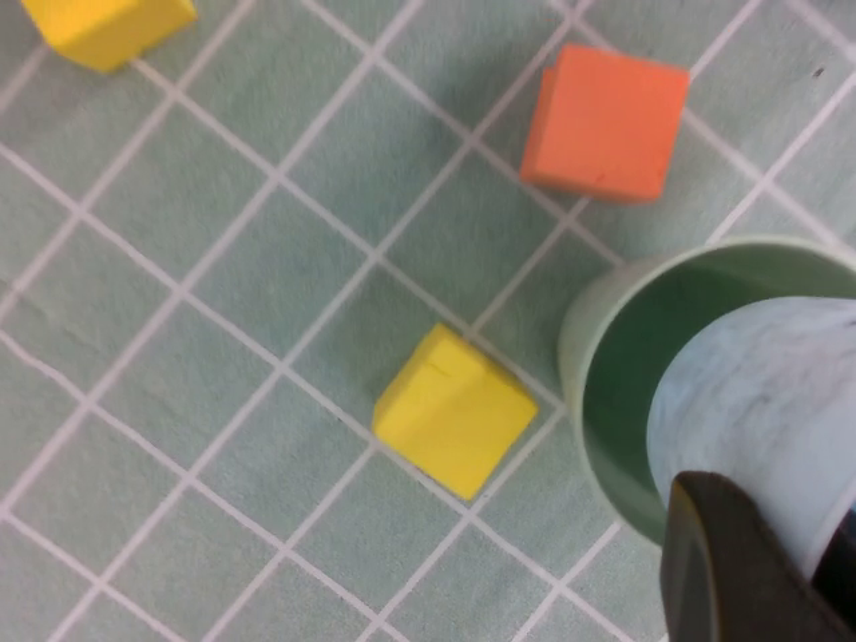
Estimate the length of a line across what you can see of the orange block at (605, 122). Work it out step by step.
True size ≈ 4.1 cm
Endpoints: (588, 194), (622, 54)
Size in pixels = √((622 − 588)² + (194 − 54)²) = 144 px
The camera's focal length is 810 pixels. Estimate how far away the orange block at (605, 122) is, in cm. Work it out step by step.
Distance from the camera = focal length × true size / size in pixels = 810 × 4.1 / 144 = 23.1 cm
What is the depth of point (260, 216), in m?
0.288
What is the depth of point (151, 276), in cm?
28.9
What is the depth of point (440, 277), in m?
0.288
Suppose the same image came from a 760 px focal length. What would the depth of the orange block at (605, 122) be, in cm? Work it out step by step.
Distance from the camera = focal length × true size / size in pixels = 760 × 4.1 / 144 = 21.6 cm
